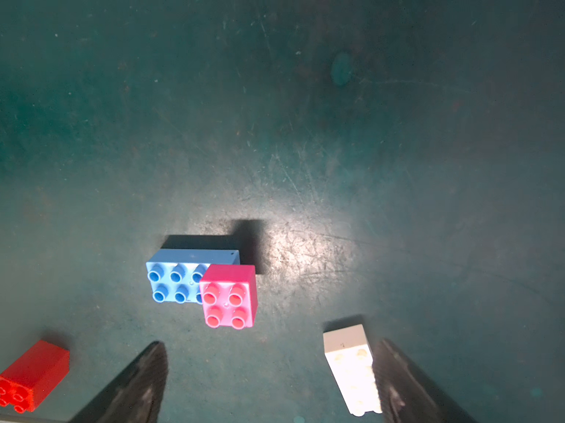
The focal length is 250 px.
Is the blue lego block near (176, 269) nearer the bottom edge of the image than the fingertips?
no
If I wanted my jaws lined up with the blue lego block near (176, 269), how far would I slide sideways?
2.4 inches to the left
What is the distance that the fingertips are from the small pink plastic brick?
2.5 inches
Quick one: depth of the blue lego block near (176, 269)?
6.9 inches
